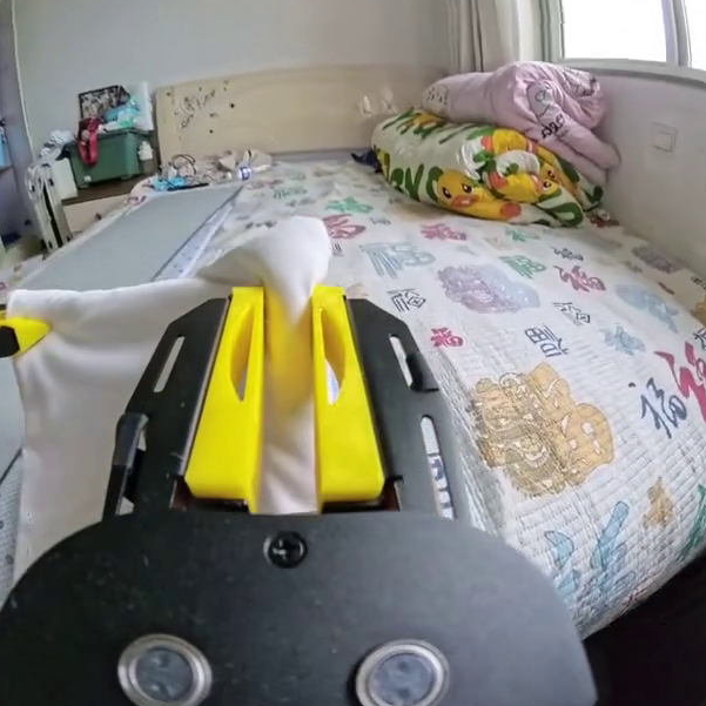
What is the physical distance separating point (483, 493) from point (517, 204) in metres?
1.120

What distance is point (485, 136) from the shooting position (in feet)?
3.309

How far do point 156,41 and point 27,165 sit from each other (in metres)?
1.664

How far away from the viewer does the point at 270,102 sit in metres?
1.970

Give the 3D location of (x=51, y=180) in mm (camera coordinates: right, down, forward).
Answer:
(-2142, -1172, 1491)

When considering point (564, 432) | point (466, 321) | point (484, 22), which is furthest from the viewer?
point (484, 22)

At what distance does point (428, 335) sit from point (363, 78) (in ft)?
8.252

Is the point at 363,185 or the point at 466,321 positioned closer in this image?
the point at 466,321

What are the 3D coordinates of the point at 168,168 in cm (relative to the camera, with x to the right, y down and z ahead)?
(-116.2, -116.5, 167.7)

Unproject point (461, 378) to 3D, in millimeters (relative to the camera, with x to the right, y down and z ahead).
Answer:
(158, 40, 482)

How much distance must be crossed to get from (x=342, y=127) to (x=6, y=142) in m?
3.179

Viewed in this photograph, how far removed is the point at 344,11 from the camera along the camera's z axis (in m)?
1.655

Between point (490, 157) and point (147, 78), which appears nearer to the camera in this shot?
point (490, 157)

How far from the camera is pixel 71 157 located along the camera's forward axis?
158.3cm

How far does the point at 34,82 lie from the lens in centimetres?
125.0

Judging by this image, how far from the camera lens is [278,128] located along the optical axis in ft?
6.850

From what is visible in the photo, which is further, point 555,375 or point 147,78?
point 147,78

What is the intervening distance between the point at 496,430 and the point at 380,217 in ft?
2.882

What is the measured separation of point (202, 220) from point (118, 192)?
1.319m

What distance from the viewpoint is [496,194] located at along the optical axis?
3.547ft

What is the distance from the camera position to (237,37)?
1618 mm

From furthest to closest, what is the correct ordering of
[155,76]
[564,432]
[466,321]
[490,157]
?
[155,76], [490,157], [466,321], [564,432]

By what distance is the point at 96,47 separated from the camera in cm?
130.5
